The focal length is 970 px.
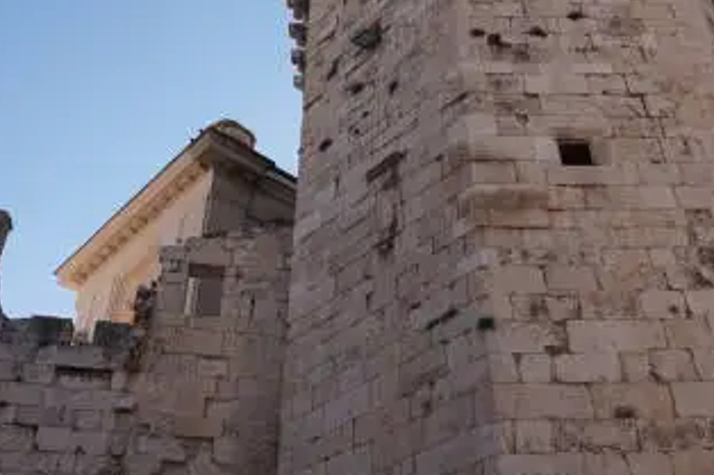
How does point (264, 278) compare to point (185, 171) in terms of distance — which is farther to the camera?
point (185, 171)

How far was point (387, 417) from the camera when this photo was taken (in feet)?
23.4

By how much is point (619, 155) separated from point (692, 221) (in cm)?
82

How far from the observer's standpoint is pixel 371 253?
323 inches

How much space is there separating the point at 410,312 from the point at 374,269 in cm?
73

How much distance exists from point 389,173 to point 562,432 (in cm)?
307

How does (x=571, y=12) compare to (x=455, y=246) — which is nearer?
(x=455, y=246)

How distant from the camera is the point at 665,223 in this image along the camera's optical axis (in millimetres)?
7268

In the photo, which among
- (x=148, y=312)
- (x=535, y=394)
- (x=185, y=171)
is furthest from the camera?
(x=185, y=171)

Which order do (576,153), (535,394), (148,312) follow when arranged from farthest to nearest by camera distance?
(148,312)
(576,153)
(535,394)

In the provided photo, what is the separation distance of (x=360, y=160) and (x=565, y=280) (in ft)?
8.88

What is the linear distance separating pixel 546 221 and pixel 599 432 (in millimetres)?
1758

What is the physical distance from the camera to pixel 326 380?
25.8 ft

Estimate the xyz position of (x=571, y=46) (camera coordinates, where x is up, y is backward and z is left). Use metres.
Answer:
(1.72, -8.65, -1.93)

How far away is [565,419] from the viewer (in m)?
6.30

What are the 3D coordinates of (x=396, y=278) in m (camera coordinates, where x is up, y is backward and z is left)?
(-0.32, -7.79, -0.32)

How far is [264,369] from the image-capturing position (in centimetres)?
933

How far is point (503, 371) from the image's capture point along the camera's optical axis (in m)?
6.55

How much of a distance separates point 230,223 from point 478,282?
691cm

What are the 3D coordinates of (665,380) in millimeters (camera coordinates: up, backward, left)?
(-926, -6423, -2007)

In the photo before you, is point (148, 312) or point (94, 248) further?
point (94, 248)

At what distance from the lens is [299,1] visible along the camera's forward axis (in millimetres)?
12346

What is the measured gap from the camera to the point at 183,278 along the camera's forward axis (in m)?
9.81
